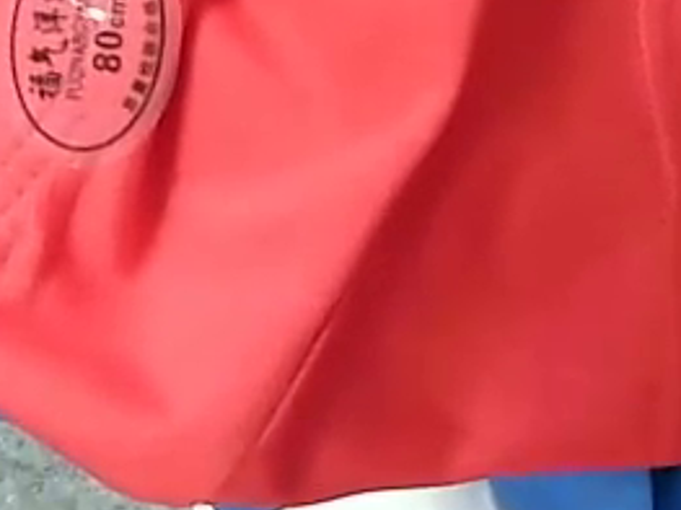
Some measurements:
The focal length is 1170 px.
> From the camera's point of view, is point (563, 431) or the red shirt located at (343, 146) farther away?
Point (563, 431)
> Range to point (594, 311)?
7.4 inches
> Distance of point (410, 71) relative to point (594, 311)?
2.1 inches
